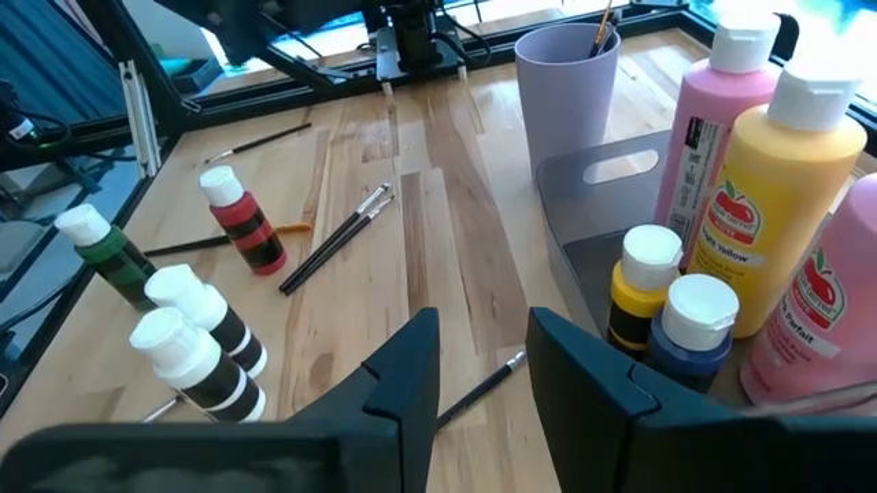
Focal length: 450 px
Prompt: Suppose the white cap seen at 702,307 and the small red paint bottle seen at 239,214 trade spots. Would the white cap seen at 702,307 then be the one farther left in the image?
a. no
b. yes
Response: b

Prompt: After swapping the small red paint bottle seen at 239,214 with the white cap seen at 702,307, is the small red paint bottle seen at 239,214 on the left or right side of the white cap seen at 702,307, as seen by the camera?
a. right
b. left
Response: a

